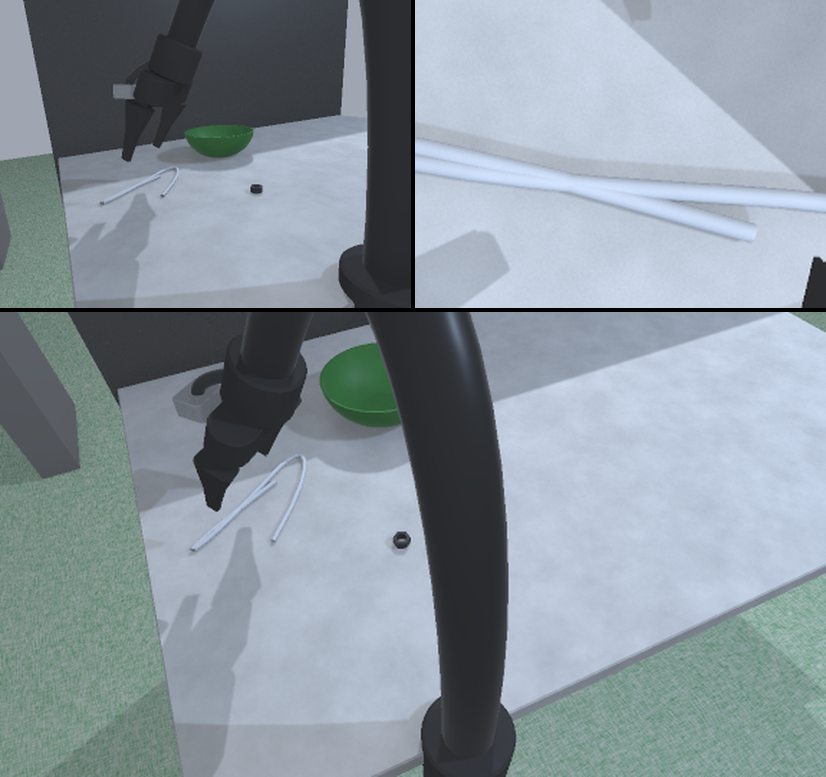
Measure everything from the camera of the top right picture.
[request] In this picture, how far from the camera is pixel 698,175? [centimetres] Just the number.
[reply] 17.1
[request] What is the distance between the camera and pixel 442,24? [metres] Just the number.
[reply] 0.165
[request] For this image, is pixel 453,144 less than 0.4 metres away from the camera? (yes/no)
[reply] yes
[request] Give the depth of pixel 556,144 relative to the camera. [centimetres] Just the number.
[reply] 16.6
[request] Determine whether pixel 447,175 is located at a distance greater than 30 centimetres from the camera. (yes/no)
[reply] no
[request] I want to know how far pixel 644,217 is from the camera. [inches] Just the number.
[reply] 6.6
